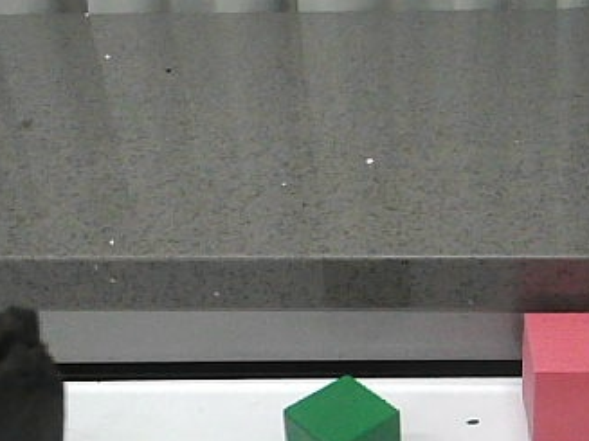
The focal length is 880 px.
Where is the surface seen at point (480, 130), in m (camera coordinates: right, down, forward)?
(0.158, -0.077, 0.741)

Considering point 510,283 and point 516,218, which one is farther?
point 516,218

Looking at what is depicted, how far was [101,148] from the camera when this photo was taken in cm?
76.2

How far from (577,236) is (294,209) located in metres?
0.198

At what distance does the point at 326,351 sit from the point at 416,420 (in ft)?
0.264

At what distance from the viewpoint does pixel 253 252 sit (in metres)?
0.581

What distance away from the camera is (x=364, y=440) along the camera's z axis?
1.596 feet

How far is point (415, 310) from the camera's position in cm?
57.9

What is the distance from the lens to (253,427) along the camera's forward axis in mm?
574

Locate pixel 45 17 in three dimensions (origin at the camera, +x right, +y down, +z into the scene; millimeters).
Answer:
(-321, -266, 1195)

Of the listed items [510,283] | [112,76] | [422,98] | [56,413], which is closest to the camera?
[56,413]

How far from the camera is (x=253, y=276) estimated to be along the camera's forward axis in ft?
1.913

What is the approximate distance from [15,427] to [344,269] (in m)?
0.484

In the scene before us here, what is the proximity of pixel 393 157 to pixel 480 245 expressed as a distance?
15.9 centimetres

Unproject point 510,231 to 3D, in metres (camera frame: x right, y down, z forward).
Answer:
(0.144, 0.007, 0.578)

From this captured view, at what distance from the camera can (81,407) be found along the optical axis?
610mm

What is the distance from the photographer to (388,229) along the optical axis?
595mm

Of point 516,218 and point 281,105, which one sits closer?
point 516,218

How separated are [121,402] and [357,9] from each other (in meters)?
0.690

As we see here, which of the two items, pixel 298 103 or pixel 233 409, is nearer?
pixel 233 409

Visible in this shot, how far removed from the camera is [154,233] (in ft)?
2.026

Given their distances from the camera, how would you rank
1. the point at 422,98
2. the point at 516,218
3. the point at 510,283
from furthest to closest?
the point at 422,98
the point at 516,218
the point at 510,283

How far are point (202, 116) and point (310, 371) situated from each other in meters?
0.299
